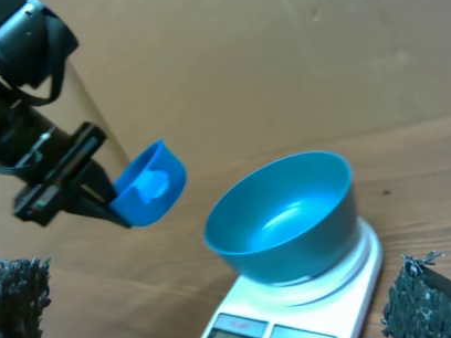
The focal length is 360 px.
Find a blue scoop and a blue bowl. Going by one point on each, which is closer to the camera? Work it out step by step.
Blue scoop: pixel (149, 186), depth ≈ 32.8 cm
Blue bowl: pixel (282, 222), depth ≈ 43.4 cm
Depths: 32.8 < 43.4
Closer: blue scoop
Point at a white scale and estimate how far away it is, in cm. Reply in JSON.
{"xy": [304, 315], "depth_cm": 32.3}
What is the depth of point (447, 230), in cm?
35.7
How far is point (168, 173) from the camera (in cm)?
34.1
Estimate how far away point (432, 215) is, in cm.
38.4
